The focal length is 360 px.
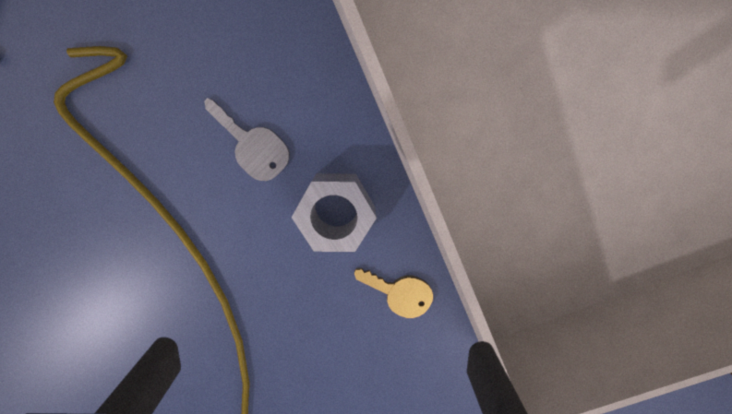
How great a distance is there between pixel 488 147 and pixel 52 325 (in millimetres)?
293

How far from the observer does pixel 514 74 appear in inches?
7.20

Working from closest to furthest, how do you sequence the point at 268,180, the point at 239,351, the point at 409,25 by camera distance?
the point at 409,25, the point at 268,180, the point at 239,351

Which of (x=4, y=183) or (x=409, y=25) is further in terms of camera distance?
(x=4, y=183)

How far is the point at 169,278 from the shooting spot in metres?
0.22

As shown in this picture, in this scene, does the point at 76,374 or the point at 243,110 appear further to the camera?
the point at 76,374

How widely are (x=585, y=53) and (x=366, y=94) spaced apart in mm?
111

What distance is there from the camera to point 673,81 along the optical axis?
0.18 metres

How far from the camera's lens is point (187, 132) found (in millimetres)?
192

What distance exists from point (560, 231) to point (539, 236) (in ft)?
0.04

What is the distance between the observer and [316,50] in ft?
0.59

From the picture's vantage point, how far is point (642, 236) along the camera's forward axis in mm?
210

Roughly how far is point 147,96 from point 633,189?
269 millimetres

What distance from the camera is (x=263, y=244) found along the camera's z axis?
8.34 inches

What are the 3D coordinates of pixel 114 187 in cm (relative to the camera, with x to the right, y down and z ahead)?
(-14.4, -1.1, 20.0)

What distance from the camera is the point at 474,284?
0.22 metres

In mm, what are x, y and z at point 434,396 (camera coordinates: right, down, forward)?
(46, 131, 247)
